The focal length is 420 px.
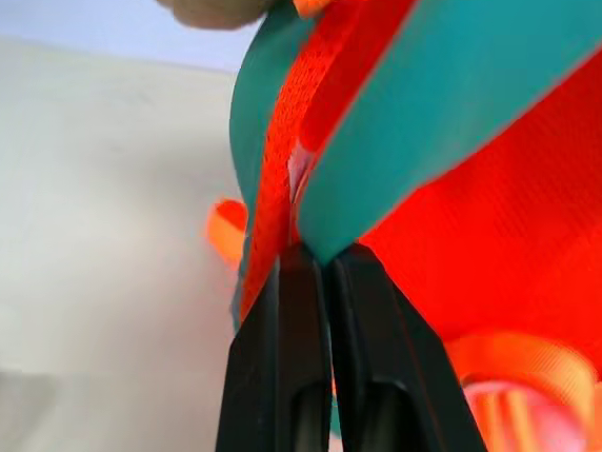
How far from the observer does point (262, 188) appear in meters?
0.09

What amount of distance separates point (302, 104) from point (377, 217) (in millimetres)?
30

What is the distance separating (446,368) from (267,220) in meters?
0.05

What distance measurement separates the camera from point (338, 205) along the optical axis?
8.1 cm

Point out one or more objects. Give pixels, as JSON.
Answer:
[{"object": "teal strap", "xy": [449, 82]}]

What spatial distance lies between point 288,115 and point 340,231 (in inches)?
1.10

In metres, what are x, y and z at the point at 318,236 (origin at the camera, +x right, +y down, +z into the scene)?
(0.003, 0.002, 0.086)

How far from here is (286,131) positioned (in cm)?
9.0

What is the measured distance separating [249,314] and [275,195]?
0.03 metres

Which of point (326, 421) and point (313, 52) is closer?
point (326, 421)

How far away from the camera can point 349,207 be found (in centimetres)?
8.0

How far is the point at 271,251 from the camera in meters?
0.10

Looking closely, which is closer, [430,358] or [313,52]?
[430,358]

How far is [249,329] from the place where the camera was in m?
0.07

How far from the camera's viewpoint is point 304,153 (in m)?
0.10

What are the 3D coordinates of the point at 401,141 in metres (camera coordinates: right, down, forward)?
(0.018, -0.015, 0.073)

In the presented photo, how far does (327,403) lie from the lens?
63mm
